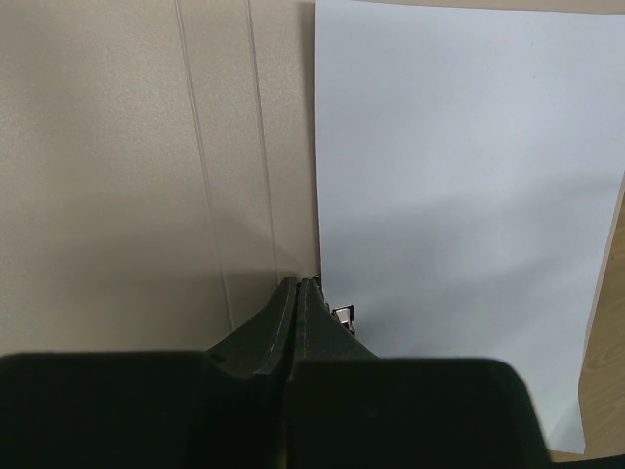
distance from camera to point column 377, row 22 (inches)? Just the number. 5.2
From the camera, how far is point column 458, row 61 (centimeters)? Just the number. 15.2
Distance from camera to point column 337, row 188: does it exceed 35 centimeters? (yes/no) No
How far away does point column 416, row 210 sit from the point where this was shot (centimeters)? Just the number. 16.5
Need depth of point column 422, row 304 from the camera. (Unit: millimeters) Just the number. 185
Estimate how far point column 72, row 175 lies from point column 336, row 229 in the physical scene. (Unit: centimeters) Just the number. 8.9
